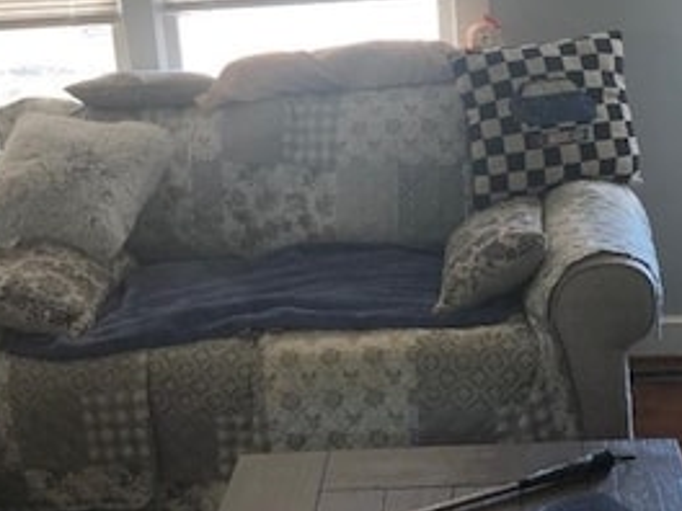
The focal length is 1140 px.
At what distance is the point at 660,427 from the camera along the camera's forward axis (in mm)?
2759

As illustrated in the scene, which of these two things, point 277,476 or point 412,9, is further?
point 412,9

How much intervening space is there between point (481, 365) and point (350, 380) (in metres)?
0.25

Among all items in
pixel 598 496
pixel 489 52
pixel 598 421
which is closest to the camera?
pixel 598 496

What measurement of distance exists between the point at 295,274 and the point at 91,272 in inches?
17.5

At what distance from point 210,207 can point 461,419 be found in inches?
36.4

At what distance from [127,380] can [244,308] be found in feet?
0.90

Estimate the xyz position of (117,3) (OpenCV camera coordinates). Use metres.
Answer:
(-0.63, -0.71, 3.22)

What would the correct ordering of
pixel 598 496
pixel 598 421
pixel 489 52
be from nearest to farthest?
1. pixel 598 496
2. pixel 598 421
3. pixel 489 52

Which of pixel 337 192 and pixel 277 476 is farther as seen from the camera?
pixel 337 192

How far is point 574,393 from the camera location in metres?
2.13

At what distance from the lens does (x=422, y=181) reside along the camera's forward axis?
271cm

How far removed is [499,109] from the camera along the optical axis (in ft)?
8.65

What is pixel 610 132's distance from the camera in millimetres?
2607

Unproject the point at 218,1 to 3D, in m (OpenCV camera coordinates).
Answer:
(-0.34, -0.71, 3.19)

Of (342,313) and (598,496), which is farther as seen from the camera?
(342,313)

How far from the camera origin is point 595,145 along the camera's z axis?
8.52 feet

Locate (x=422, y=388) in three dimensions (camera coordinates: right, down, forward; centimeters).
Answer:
(16, 25, 217)

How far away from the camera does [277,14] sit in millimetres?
3211

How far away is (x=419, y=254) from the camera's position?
266 cm

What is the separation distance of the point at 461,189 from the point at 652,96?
72cm

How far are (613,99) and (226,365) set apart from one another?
3.69ft

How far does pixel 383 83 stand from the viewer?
2779 millimetres
